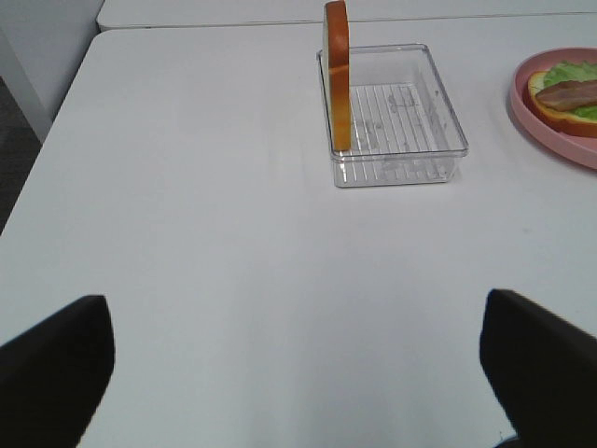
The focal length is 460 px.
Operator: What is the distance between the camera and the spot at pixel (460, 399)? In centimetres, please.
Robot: Somewhere near 34.2 cm.
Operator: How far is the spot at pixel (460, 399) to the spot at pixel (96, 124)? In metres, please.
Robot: My estimate is 0.478 m.
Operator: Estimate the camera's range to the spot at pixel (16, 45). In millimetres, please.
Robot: Estimated at 534 mm.
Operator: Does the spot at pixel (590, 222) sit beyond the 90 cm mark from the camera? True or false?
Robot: False.
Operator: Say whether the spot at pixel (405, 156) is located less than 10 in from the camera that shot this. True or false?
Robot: False.
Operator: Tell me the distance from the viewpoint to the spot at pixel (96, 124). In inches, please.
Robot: About 21.7 in from the camera.
